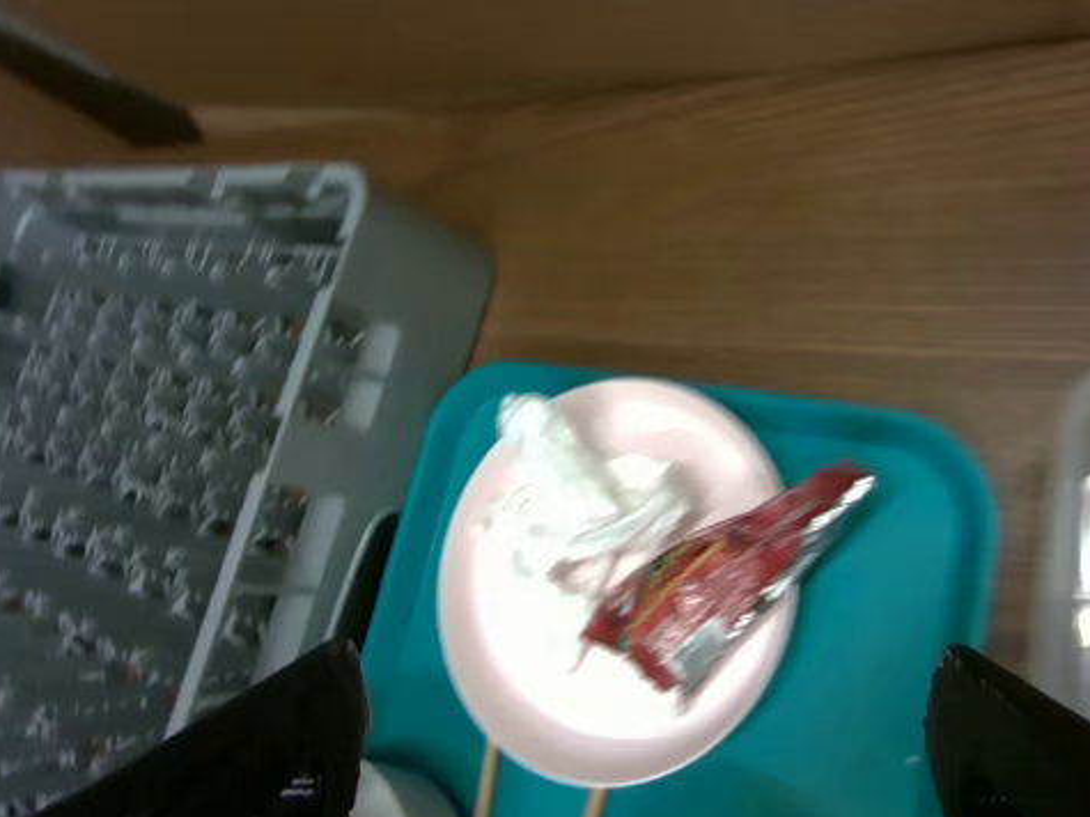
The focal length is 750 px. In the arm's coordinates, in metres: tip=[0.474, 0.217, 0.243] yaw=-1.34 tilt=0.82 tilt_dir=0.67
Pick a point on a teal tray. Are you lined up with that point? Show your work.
Teal tray: at (820, 760)
Going straight down, the gripper lands at: (886, 651)
Offset right in the image ≈ -0.030 m
Offset up in the image ≈ -0.043 m
Image right, in the arm's axes = (cos(yaw), sin(yaw)) = (cos(-1.34), sin(-1.34)) = (0.229, -0.973)
Image up, in the arm's axes = (-sin(yaw), cos(yaw)) = (0.973, 0.229)
Move = offset right * image right + offset up * image up = -0.030 * (0.229, -0.973) + (-0.043) * (0.973, 0.229) = (-0.049, 0.019) m
Goal = tip + move = (0.474, 0.217) + (-0.049, 0.019) = (0.425, 0.236) m
Length of the move = sqrt((-0.049)^2 + 0.019^2) = 0.053 m
Lined up (within 0.02 m)? 0.053 >= 0.02, so no
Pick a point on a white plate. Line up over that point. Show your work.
White plate: at (586, 724)
Going straight down, the gripper lands at: (886, 651)
Offset right in the image ≈ -0.135 m
Offset up in the image ≈ -0.034 m
Image right, in the arm's axes = (cos(yaw), sin(yaw)) = (cos(-1.34), sin(-1.34)) = (0.229, -0.973)
Image up, in the arm's axes = (-sin(yaw), cos(yaw)) = (0.973, 0.229)
Move = offset right * image right + offset up * image up = -0.135 * (0.229, -0.973) + (-0.034) * (0.973, 0.229) = (-0.064, 0.124) m
Goal = tip + move = (0.474, 0.217) + (-0.064, 0.124) = (0.410, 0.341) m
Length of the move = sqrt((-0.064)^2 + 0.124^2) = 0.140 m
Lined up already (within 0.02 m)? 0.140 >= 0.02, so no
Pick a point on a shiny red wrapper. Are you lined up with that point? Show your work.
Shiny red wrapper: at (673, 618)
Going straight down, the gripper lands at: (886, 651)
Offset right in the image ≈ -0.081 m
Offset up in the image ≈ 0.013 m
Image right, in the arm's axes = (cos(yaw), sin(yaw)) = (cos(-1.34), sin(-1.34)) = (0.229, -0.973)
Image up, in the arm's axes = (-sin(yaw), cos(yaw)) = (0.973, 0.229)
Move = offset right * image right + offset up * image up = -0.081 * (0.229, -0.973) + 0.013 * (0.973, 0.229) = (-0.006, 0.082) m
Goal = tip + move = (0.474, 0.217) + (-0.006, 0.082) = (0.468, 0.299) m
Length of the move = sqrt((-0.006)^2 + 0.082^2) = 0.082 m
Lined up (within 0.02 m)? 0.082 >= 0.02, so no
